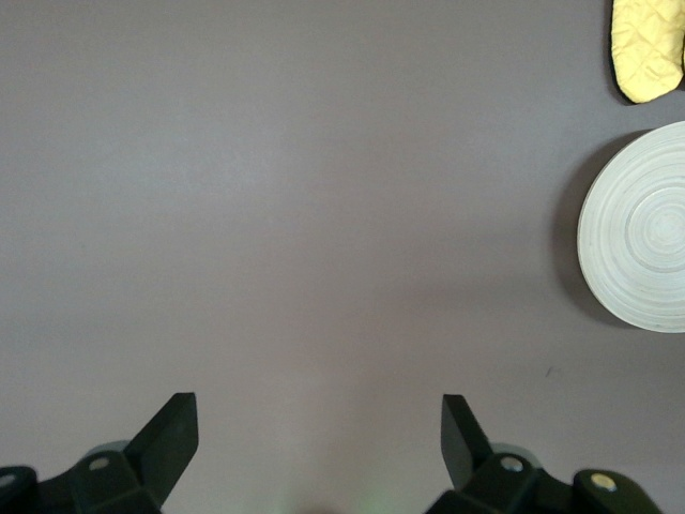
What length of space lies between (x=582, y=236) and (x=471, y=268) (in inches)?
6.35

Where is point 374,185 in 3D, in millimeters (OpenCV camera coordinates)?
(41, -110, 604)

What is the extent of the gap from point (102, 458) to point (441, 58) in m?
0.612

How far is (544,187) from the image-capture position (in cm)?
60.9

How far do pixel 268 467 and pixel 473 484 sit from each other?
26.46 inches

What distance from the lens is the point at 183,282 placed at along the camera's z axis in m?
0.630

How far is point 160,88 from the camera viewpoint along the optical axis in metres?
0.585

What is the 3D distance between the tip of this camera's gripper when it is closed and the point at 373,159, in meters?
0.485

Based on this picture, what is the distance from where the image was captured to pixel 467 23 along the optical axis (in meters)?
0.571

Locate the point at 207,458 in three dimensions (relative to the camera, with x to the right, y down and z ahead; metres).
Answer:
(-0.230, 0.326, 0.682)

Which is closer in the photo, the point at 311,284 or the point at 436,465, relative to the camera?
the point at 311,284

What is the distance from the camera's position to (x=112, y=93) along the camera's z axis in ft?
1.923

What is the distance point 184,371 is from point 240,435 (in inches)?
5.48

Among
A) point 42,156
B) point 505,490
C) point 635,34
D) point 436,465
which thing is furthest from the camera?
point 436,465

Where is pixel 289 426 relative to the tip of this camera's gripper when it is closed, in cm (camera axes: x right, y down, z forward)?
(-8.1, 20.5, 50.6)

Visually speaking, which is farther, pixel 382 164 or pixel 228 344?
pixel 228 344

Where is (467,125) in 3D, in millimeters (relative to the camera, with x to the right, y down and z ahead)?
(174, -195, 593)

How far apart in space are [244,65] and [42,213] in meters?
0.374

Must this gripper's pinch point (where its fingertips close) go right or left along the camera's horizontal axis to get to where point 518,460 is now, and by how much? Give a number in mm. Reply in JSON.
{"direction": "right", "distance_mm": 54}

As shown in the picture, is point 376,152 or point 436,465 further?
point 436,465

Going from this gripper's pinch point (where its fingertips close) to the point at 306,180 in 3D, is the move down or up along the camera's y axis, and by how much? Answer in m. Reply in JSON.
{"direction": "up", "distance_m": 0.180}

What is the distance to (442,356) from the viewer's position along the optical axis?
64.8 centimetres

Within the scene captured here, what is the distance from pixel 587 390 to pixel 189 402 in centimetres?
69.5

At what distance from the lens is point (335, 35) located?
1.880 feet

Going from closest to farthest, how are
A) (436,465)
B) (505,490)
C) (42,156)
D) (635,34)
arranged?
(505,490) → (635,34) → (42,156) → (436,465)

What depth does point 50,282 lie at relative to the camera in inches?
24.89

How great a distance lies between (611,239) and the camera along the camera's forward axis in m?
0.599
